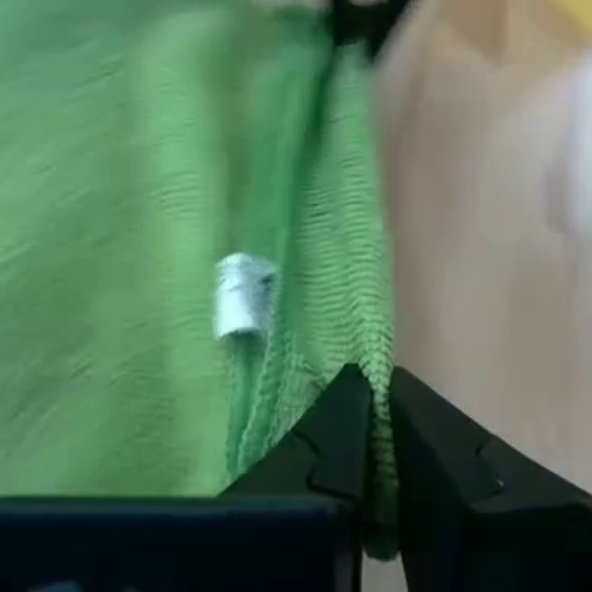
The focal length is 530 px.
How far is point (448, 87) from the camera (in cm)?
19.8
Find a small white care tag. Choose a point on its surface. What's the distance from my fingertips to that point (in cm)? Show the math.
Where the fingertips would meet: pixel (384, 394), depth ≈ 11.0 cm
Small white care tag: pixel (244, 272), depth ≈ 11.8 cm
Ahead = object depth - fingertip depth = 11.8 - 11.0 = 0.8 cm
Right of the fingertips ≈ -3.0 cm
Down from the fingertips ≈ -2.5 cm
Total distance = √(ahead² + right² + down²) = √(0.8² + (-3.0)² + (-2.5)²) = 4.0 cm
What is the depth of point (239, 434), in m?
0.108
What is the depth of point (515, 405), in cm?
17.1
